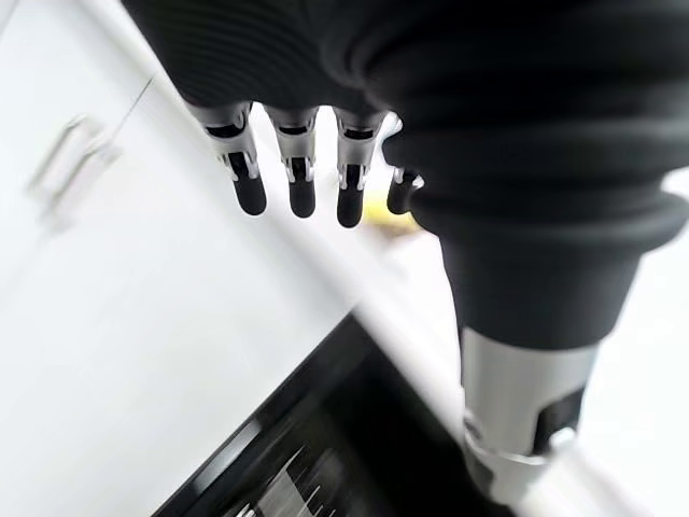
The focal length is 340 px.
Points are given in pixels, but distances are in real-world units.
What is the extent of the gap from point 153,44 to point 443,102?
0.232 ft

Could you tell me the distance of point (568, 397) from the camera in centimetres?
6.6

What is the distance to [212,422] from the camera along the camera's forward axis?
376mm

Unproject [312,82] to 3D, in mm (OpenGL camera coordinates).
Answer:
(-8, 43, -74)

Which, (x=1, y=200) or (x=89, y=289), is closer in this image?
(x=89, y=289)

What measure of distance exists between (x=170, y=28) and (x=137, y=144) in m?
0.459

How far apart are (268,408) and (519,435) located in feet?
1.070

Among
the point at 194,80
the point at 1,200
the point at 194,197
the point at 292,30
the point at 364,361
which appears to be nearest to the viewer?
the point at 292,30

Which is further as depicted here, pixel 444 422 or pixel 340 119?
pixel 444 422

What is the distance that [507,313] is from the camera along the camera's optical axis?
61 mm

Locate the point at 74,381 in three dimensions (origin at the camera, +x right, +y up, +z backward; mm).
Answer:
(-369, -137, -451)

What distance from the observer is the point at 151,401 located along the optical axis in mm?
406

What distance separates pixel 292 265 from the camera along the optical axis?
350mm

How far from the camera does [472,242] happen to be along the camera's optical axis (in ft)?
0.190

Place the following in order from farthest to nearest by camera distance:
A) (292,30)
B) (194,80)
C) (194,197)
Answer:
(194,197)
(194,80)
(292,30)

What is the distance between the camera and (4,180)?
0.535 meters

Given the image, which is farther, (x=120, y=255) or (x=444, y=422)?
(x=120, y=255)

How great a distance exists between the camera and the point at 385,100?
0.199 feet

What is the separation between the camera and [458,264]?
6.3cm

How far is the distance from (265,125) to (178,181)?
145 mm

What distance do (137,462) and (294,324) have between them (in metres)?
0.267

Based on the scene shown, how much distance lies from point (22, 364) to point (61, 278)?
0.146 m

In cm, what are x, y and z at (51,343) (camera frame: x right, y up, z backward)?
(-42.0, -8.9, -47.2)
